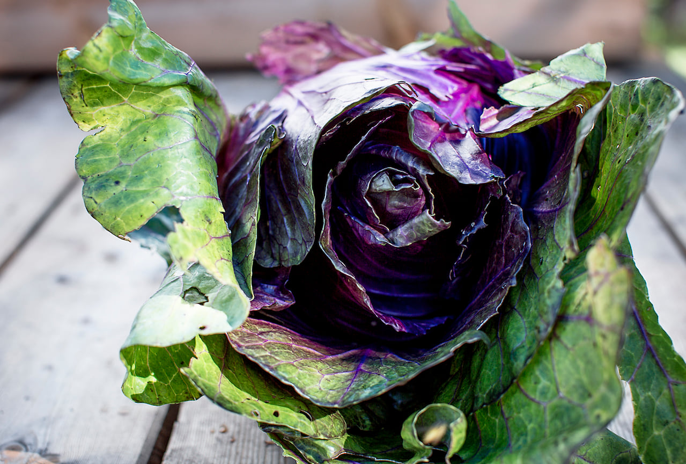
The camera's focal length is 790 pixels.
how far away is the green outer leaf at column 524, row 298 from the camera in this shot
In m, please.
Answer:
Approx. 0.302 metres
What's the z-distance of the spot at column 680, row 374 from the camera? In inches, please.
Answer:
Approx. 11.6 inches
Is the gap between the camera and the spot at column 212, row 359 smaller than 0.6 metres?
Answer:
Yes
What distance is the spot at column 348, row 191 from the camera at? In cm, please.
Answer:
Approx. 32.5 centimetres
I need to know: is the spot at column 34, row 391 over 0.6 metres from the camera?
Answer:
No
